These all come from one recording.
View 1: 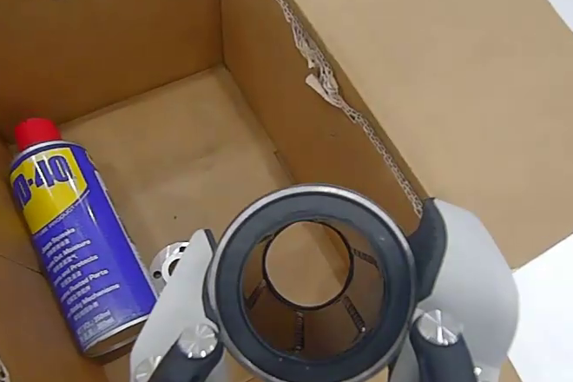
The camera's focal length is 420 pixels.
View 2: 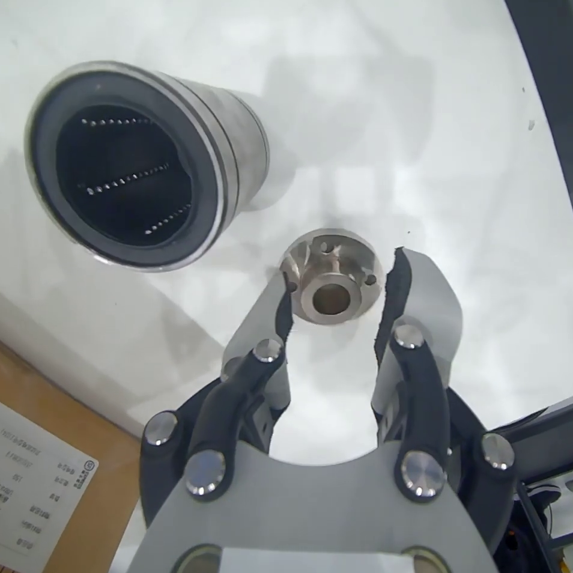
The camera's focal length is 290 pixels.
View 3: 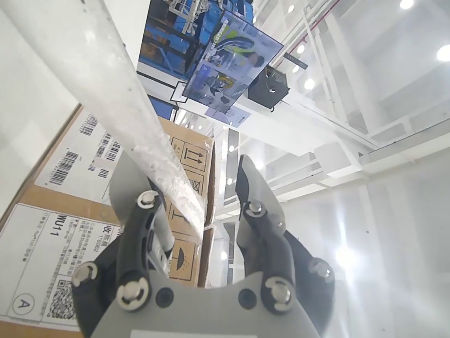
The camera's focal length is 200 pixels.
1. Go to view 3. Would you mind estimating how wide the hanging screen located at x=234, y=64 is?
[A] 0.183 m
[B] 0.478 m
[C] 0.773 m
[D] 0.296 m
C
